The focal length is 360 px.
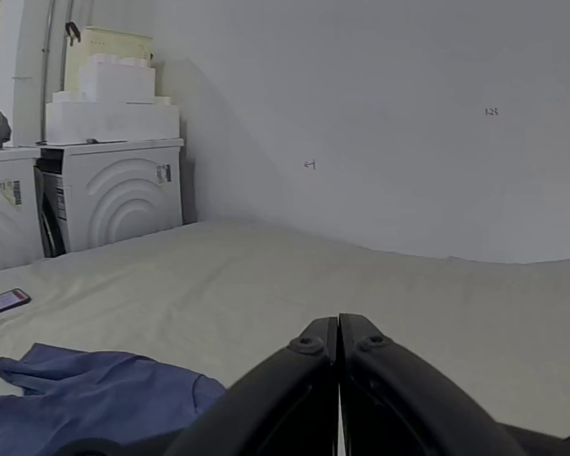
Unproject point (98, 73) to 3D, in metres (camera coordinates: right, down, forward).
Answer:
(-0.724, -0.538, 1.152)

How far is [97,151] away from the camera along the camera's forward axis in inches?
46.37

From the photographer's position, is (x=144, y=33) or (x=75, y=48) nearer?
(x=75, y=48)

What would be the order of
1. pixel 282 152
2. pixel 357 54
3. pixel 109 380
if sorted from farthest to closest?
pixel 282 152
pixel 357 54
pixel 109 380

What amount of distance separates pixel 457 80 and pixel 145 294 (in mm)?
1070

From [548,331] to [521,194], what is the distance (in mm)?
533

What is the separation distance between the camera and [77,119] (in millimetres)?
1123

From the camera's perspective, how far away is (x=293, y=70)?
126.7cm

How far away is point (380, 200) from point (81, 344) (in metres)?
0.98

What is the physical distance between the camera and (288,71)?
1278 millimetres

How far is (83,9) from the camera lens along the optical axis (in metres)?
1.67

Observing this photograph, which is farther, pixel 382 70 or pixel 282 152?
pixel 282 152

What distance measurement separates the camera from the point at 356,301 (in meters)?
0.79

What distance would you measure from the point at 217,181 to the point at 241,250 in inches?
22.57

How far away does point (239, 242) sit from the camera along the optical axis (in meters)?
1.22

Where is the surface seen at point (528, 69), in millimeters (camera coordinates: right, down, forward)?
(724, -458, 820)

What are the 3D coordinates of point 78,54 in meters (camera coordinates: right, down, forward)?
(-0.942, -0.697, 1.290)

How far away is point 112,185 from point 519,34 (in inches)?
58.87

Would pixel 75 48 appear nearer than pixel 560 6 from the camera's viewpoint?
No

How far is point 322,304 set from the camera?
77.8 centimetres

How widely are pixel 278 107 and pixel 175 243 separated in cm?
64.3

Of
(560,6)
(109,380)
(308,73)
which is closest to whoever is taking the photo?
(109,380)

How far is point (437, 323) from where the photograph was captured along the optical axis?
2.165 ft
